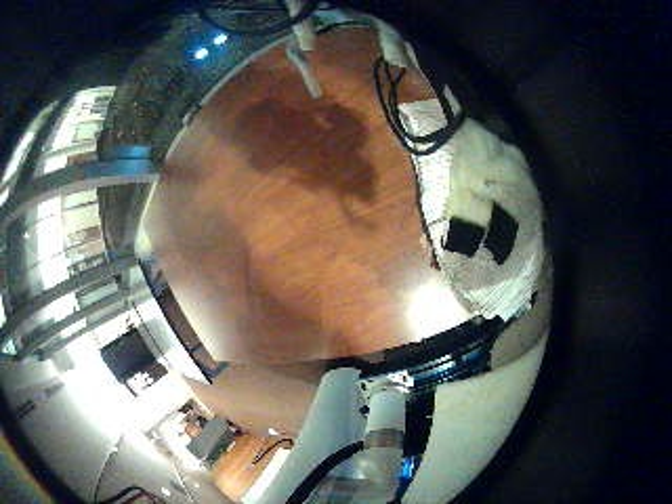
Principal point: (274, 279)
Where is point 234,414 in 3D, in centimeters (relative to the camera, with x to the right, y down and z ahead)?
(-104.6, 360.1, 328.4)

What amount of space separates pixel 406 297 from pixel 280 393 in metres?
2.156

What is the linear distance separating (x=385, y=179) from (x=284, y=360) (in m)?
0.396

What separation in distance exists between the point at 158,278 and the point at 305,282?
6.814ft

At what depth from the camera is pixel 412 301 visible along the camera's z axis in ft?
0.594

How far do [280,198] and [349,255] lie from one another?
0.135m

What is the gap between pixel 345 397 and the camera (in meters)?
0.794

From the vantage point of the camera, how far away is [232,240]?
303mm

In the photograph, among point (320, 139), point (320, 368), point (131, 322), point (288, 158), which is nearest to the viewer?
point (320, 139)

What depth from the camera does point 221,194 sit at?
27.7 cm

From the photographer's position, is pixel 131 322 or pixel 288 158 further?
pixel 131 322

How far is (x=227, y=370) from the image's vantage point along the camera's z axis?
2.197 m

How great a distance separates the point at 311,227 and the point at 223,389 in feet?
11.657

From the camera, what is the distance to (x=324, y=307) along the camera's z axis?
0.256 metres

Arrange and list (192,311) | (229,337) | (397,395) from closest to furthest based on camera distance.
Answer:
(397,395), (229,337), (192,311)

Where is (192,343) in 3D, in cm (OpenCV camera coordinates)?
(-142.2, 111.7, 244.7)

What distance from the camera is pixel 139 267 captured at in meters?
0.697

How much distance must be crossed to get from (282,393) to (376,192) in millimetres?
2233

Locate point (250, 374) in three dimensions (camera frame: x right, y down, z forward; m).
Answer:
(-0.302, 1.279, 1.897)

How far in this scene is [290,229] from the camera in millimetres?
238

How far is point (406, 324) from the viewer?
0.638 feet

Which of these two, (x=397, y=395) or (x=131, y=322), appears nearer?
(x=397, y=395)

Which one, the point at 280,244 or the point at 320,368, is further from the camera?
the point at 320,368
